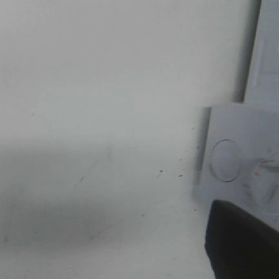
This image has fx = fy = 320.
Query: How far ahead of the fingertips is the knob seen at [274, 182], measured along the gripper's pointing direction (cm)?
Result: 8.8
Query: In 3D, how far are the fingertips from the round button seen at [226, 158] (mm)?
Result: 202
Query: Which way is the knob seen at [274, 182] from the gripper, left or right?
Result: right
